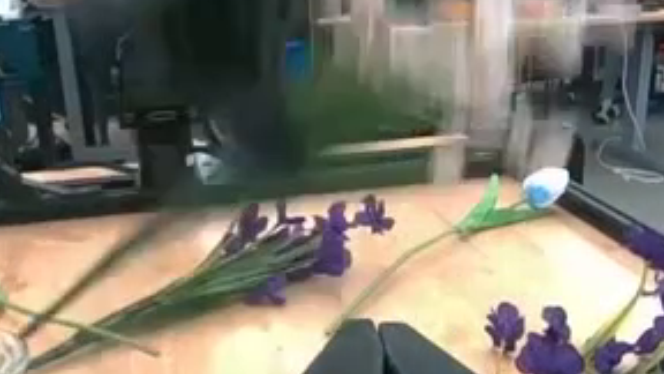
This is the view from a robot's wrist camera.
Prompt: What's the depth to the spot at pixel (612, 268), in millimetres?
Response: 573 millimetres.

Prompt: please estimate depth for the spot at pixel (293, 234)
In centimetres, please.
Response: 58.6 centimetres.

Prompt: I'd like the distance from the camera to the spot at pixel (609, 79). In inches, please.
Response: 151.8 inches.

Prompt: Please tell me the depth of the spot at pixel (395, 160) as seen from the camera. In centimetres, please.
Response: 81.6 centimetres.

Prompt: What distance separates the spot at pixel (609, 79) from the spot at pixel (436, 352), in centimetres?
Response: 405.9 centimetres.

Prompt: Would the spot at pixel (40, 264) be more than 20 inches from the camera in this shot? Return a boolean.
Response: True

